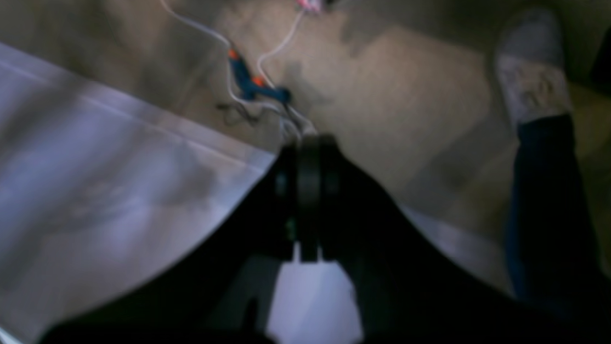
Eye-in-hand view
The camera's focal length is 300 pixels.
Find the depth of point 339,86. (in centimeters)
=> 47.9 centimeters from the camera.
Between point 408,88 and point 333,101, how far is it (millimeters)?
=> 118 millimeters or so.
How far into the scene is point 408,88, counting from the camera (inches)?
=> The camera is 17.7 inches from point 408,88.
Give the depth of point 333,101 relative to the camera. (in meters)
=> It's 0.489 meters away.
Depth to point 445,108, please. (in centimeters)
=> Roughly 44.3 centimeters.
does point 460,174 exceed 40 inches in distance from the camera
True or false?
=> false
